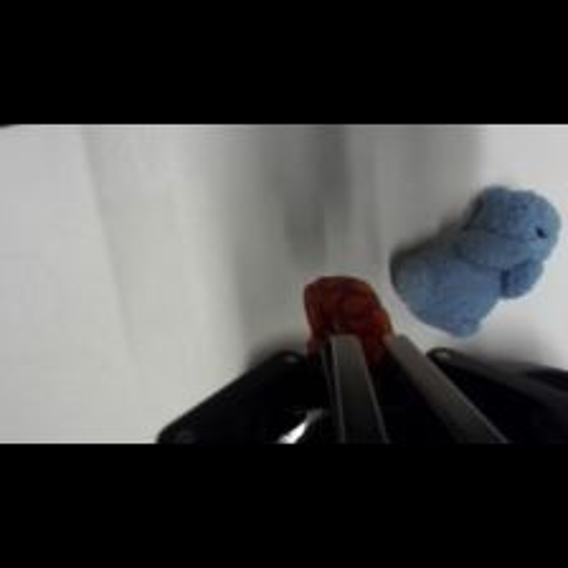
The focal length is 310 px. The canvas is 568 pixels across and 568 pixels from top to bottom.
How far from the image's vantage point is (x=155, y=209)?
29.8cm

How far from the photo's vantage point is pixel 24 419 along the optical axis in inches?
13.24

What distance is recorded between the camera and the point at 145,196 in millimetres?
296

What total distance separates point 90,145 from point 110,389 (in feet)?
0.810

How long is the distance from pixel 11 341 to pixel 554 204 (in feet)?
1.848

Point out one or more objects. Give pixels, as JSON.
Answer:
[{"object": "red ball", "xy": [343, 310]}]

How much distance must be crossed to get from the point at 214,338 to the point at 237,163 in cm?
17.6

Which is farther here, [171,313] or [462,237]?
[171,313]

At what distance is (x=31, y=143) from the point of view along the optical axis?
0.944 ft

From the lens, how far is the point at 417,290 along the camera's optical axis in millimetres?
272

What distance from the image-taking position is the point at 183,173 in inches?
11.51

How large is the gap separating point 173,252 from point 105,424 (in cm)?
20.8

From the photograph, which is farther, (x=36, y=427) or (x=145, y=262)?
(x=36, y=427)

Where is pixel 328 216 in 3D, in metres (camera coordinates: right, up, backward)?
(0.042, 0.069, -0.298)

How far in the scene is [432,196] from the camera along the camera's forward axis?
29.5 centimetres

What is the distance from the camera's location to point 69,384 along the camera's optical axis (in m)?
0.329

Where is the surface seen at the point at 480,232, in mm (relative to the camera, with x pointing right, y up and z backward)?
(164, 47, -258)
